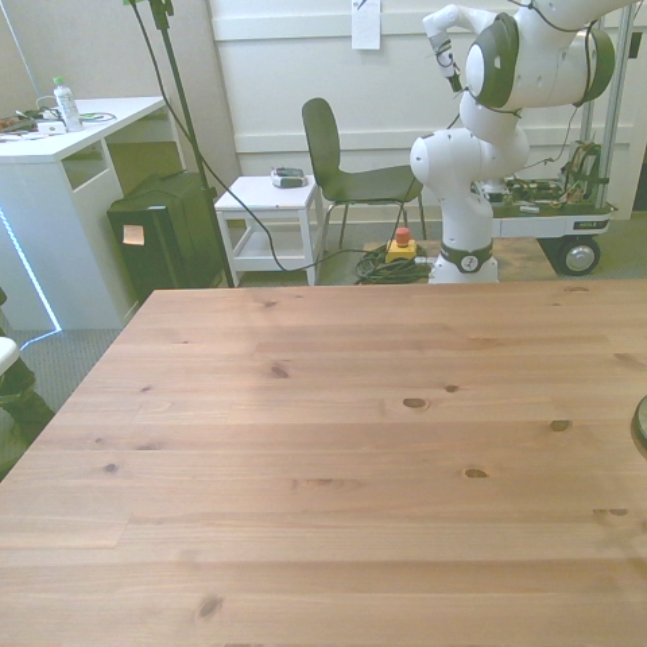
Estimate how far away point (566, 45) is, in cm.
72.0
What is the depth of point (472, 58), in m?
0.749
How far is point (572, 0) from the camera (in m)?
0.624
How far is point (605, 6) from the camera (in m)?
0.614
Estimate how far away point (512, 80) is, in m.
0.730
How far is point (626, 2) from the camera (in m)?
0.604
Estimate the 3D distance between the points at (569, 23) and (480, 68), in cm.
12.3
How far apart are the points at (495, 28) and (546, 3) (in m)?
0.078
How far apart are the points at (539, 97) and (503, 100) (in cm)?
5.3
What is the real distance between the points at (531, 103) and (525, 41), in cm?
8.6
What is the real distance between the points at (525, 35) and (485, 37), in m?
0.052
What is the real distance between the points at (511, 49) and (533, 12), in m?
0.049
